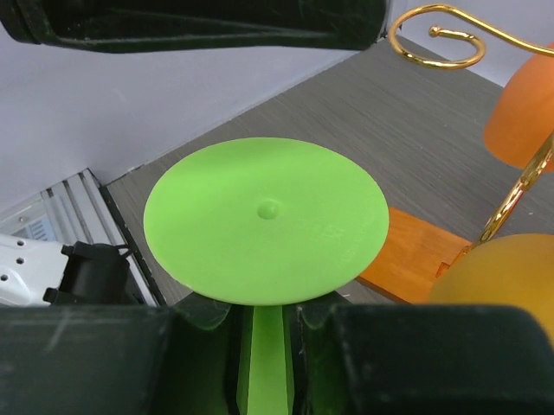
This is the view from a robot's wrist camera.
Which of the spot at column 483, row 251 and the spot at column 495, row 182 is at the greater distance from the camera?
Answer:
The spot at column 495, row 182.
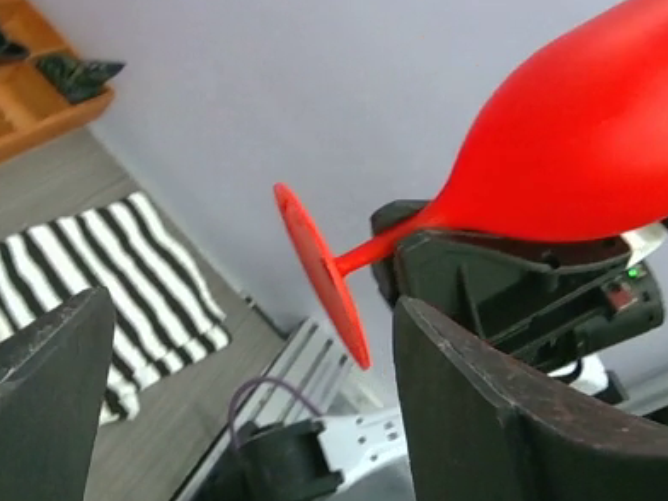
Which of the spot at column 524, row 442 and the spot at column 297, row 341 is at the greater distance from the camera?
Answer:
The spot at column 297, row 341.
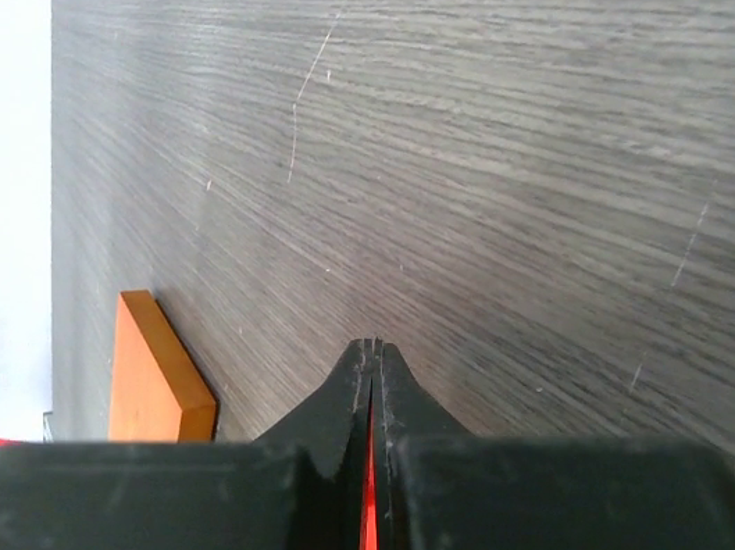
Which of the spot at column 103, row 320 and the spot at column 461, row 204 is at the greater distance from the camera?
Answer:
The spot at column 103, row 320.
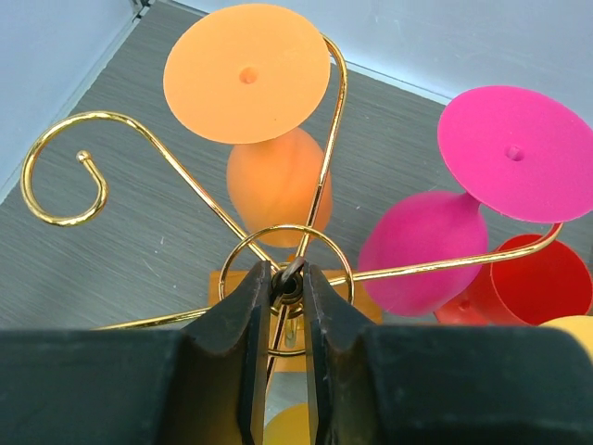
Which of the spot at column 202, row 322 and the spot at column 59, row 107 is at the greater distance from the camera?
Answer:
The spot at column 59, row 107.
